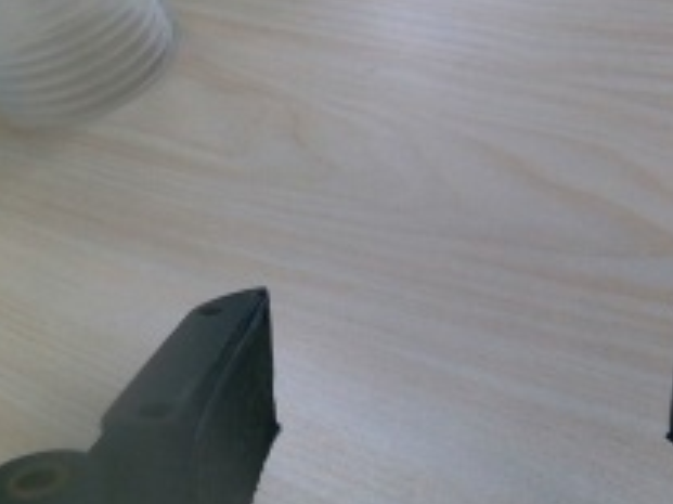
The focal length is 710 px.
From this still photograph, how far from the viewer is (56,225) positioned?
215 mm

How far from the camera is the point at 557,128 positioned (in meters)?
0.196

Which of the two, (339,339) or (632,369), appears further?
(339,339)

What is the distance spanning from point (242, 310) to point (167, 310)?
0.095m

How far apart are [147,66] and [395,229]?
0.116 metres

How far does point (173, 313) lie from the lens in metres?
0.184

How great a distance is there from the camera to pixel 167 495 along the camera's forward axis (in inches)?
2.76

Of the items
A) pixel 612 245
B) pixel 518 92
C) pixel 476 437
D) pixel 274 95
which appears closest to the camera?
pixel 476 437

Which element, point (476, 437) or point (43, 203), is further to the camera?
point (43, 203)

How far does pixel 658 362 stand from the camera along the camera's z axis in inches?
5.70

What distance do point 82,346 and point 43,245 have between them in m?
0.042

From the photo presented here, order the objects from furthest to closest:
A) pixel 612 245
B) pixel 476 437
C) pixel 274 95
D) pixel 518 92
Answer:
pixel 274 95 → pixel 518 92 → pixel 612 245 → pixel 476 437

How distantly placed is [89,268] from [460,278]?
102 mm

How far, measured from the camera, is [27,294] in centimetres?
20.0

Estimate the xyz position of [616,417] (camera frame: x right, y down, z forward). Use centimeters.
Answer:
(5.8, 3.4, 13.9)

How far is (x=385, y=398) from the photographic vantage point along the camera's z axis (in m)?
0.155

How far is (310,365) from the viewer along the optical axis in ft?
0.541

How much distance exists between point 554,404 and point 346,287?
0.193ft

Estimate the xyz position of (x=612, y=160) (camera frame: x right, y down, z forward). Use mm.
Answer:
(74, -24, 183)

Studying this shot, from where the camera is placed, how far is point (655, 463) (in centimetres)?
13.2

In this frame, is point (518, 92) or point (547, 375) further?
point (518, 92)

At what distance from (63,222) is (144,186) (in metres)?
0.025

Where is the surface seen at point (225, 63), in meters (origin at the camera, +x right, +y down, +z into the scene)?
(-0.036, -0.064, 0.249)
